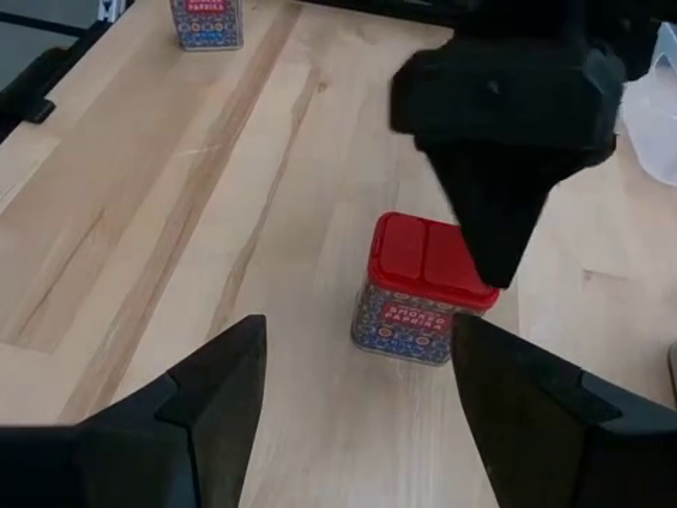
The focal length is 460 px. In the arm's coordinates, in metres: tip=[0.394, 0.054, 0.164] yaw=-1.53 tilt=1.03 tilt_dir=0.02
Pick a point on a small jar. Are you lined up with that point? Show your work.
Small jar: at (422, 287)
Going straight down, the gripper lands at: (323, 485)
Error right in the image ≈ 0.045 m
Error up in the image ≈ 0.071 m
Image right, in the arm's axes = (cos(yaw), sin(yaw)) = (cos(-1.53), sin(-1.53)) = (0.041, -0.999)
Image up, in the arm's axes = (-sin(yaw), cos(yaw)) = (0.999, 0.041)
Move = error right × image right + error up × image up = 0.045 × (0.041, -0.999) + 0.071 × (0.999, 0.041) = (0.073, -0.042) m
New position = tip + move = (0.394, 0.054) + (0.073, -0.042) = (0.467, 0.012) m
Distance to move = √(0.073² + (-0.042)²) = 0.084 m
Lined up (within 0.02 m)? 0.084 ≥ 0.02, so no
